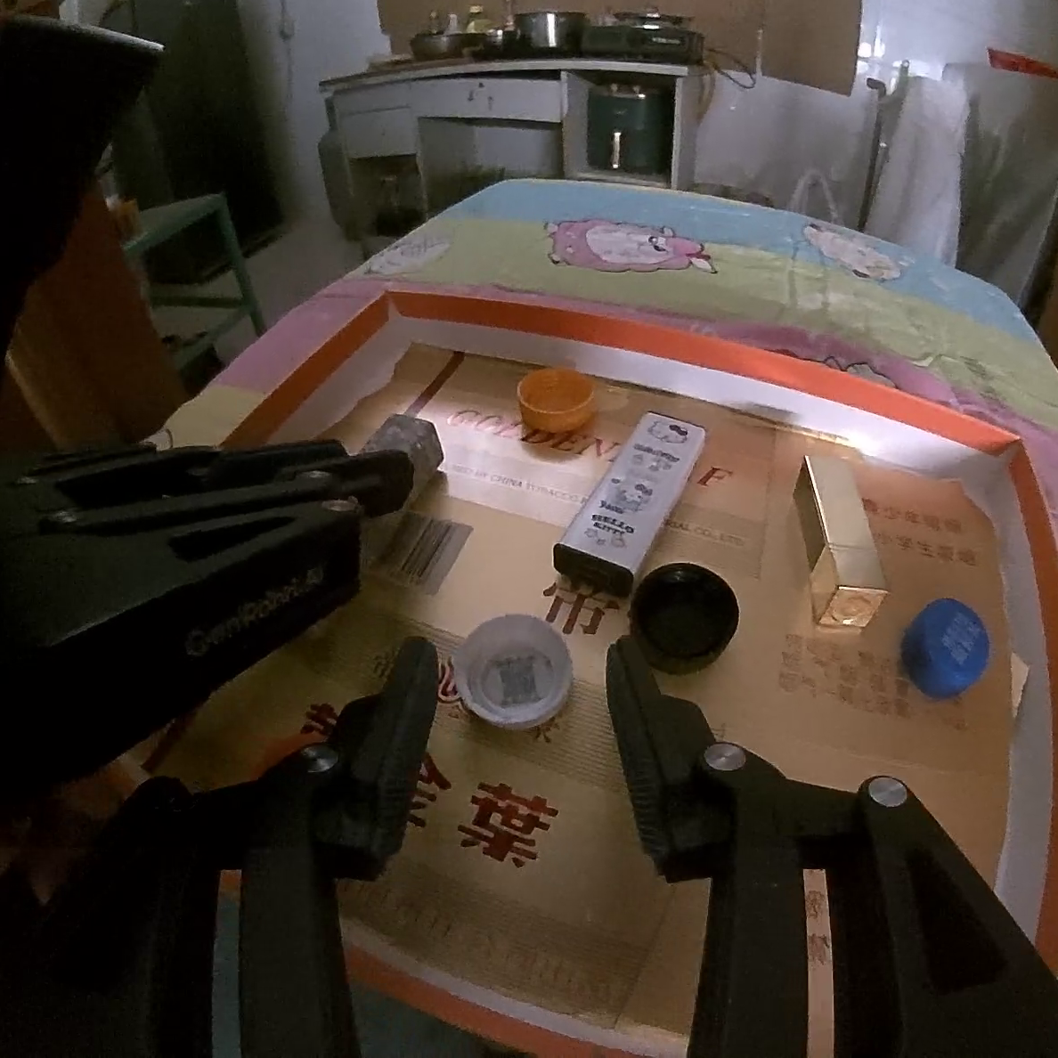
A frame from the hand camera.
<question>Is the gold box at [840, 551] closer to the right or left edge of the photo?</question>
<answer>Right</answer>
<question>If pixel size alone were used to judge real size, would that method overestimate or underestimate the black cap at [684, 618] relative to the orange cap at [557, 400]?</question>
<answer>Overestimate</answer>
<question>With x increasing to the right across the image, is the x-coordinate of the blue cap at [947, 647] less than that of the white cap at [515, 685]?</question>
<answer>No</answer>
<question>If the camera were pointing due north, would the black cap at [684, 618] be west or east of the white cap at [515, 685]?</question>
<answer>East</answer>
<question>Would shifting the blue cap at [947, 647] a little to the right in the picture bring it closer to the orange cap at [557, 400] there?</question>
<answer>No</answer>
